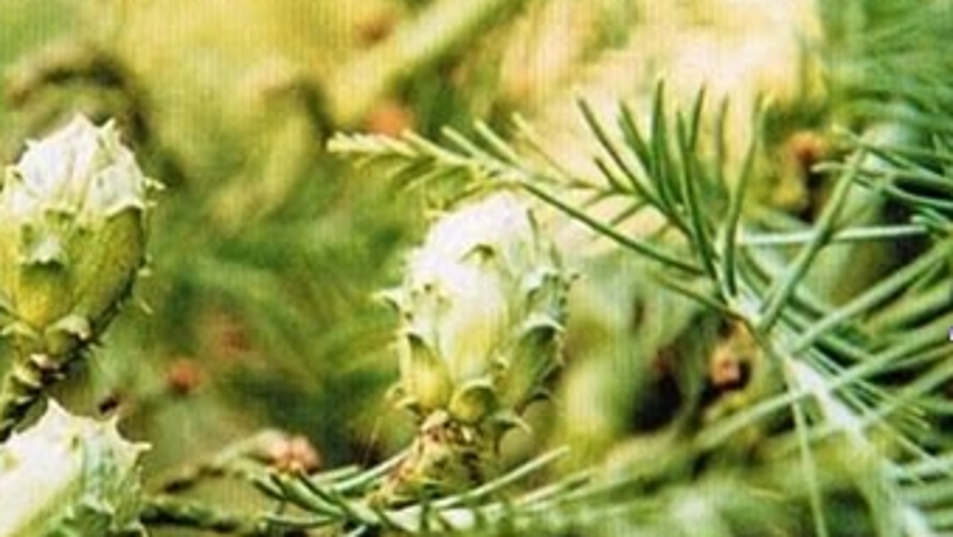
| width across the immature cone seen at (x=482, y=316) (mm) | 12 |
